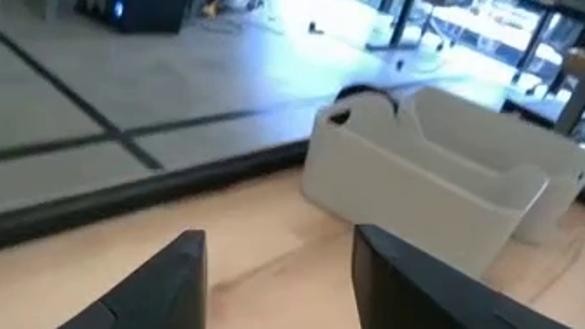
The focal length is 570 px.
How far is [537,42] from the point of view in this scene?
4.387 m

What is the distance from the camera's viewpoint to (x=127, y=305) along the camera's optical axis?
7.1cm

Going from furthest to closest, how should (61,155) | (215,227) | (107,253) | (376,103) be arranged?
(61,155) > (376,103) > (215,227) > (107,253)

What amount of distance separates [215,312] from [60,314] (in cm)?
9.9

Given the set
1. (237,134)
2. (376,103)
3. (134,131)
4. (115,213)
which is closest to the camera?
(115,213)

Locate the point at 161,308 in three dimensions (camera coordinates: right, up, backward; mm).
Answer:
(-17, -18, -70)

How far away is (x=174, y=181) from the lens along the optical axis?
46.6 cm

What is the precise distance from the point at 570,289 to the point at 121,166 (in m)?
1.719

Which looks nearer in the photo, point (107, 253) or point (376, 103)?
point (107, 253)

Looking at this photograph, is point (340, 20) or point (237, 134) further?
point (340, 20)

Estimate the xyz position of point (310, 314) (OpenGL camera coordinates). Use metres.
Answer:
(0.011, -0.104, -0.399)

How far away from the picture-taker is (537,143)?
67.6cm

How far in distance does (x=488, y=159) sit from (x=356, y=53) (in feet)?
12.225

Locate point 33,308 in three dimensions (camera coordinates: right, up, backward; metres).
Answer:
(-0.154, -0.086, -0.320)

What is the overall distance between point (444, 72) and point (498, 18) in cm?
58.0

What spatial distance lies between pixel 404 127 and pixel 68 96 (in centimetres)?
208.7

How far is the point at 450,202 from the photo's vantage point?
0.460 metres

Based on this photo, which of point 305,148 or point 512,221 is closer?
point 512,221

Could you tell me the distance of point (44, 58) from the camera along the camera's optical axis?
2.647 metres

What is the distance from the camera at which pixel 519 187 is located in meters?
0.553

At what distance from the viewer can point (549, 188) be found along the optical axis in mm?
561

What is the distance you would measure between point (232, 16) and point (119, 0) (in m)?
1.220

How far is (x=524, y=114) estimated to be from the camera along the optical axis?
8.104 feet
